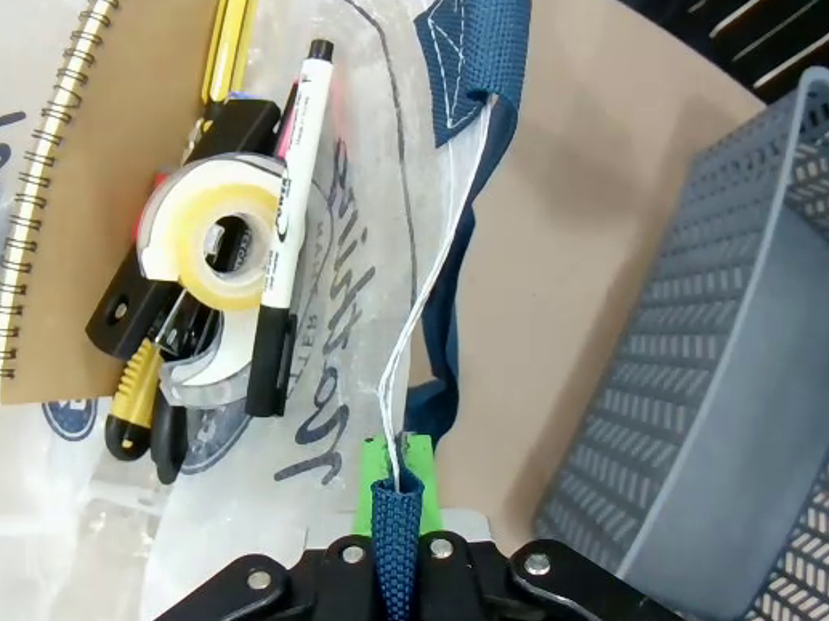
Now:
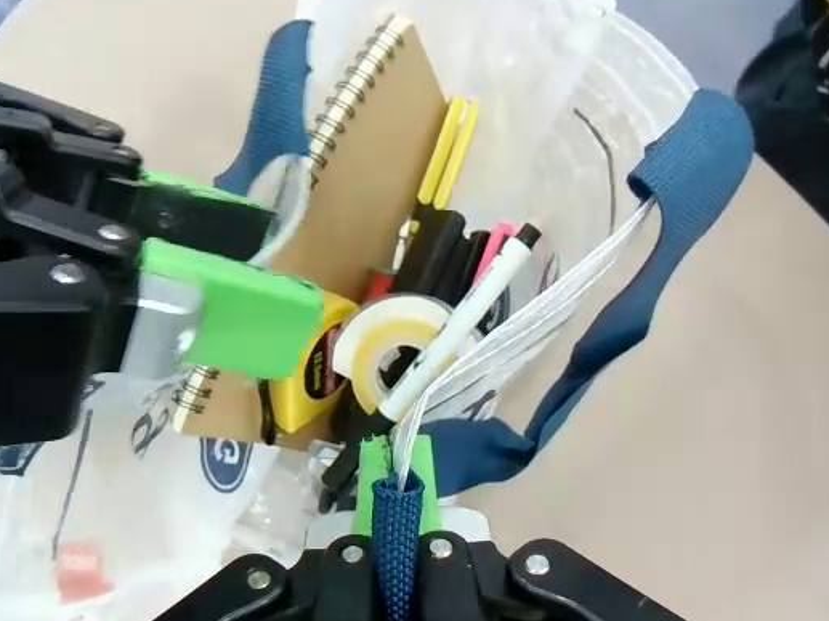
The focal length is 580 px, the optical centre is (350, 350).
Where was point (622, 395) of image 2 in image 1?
[494, 263]
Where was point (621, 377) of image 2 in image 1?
[489, 243]
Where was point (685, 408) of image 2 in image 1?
[571, 268]
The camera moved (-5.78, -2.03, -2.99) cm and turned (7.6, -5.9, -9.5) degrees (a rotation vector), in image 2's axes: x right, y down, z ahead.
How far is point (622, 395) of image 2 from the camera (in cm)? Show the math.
In image 1: (494, 263)
Lens distortion: too large to triangulate
Estimated depth ≈ 35.2 cm
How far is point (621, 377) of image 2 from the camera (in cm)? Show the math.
In image 1: (489, 243)
Lens distortion: too large to triangulate
Estimated depth ≈ 35.3 cm
